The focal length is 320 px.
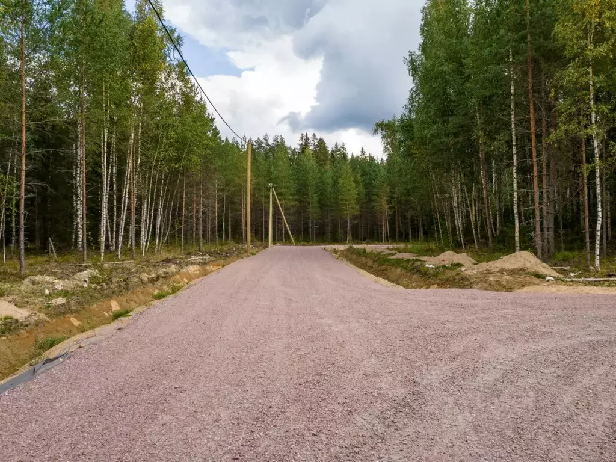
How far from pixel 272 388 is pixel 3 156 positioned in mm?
25964

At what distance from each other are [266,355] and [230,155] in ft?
137

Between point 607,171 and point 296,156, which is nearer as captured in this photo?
point 607,171

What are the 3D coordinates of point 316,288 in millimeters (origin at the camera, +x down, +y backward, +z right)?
(1754, -9922, 266)

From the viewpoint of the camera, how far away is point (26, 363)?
552 cm

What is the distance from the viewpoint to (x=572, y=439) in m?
2.39

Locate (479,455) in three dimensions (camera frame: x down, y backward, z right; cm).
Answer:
(156, -225, 119)

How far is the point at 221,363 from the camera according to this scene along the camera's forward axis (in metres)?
4.09

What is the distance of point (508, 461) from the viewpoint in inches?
86.0

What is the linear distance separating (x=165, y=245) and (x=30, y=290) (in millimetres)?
22383

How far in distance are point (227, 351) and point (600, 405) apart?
13.2 ft

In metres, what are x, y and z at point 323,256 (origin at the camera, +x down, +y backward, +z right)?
(1.97, -25.08, 1.23)

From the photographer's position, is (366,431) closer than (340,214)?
Yes

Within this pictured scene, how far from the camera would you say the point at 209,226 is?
38.5m

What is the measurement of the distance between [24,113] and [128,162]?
7.25 meters

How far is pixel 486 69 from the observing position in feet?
49.4

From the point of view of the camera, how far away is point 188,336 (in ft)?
17.3

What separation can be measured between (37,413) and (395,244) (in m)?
38.0

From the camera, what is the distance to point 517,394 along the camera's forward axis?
3.06 metres

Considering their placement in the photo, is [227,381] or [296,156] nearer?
[227,381]

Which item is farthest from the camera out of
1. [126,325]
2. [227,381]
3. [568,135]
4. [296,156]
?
[296,156]

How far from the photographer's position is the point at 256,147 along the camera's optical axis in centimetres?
7900

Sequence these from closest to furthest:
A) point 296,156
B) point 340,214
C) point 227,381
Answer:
point 227,381 < point 340,214 < point 296,156
